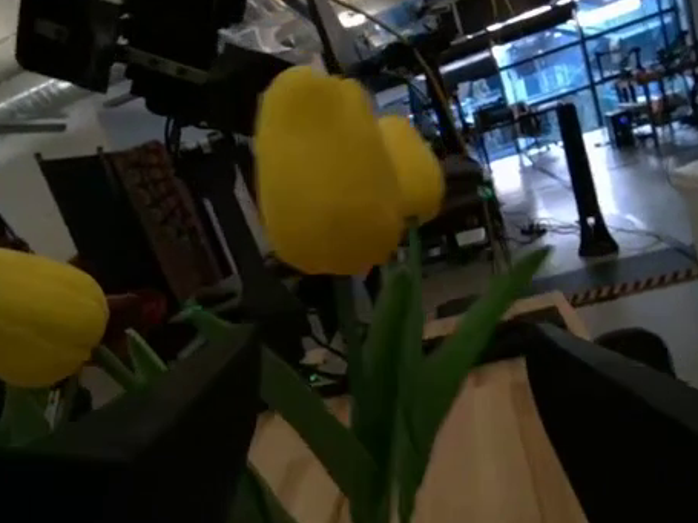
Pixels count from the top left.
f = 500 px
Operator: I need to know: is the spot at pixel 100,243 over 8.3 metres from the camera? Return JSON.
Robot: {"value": false}
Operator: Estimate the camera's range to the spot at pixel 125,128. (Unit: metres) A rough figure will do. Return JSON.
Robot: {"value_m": 4.9}
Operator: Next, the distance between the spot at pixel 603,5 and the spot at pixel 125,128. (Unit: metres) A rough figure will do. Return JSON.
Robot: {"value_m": 4.8}
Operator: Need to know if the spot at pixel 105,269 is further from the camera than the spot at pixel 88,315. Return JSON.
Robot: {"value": true}
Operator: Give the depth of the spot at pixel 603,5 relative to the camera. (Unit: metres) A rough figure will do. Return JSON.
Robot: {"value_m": 4.7}
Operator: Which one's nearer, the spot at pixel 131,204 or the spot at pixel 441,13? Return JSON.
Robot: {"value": "spot at pixel 131,204"}
